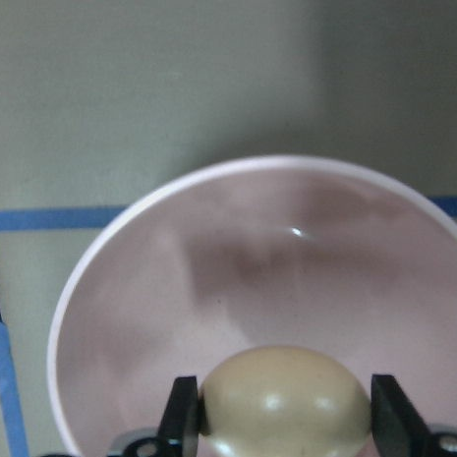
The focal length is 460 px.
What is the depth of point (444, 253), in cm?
15.2
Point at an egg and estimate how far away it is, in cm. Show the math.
Pixel: (287, 410)
Edges: (204, 408), (370, 408)
Size in pixels = 370 - 204 = 166 px
Real size ~ 5.4 cm
Depth = focal length * real size / size in pixels = 460 * 5.4 / 166 = 15.0 cm
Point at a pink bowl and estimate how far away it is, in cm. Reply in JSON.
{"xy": [314, 253], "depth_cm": 20.0}
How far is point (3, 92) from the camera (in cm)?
19.3
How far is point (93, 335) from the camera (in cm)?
16.7
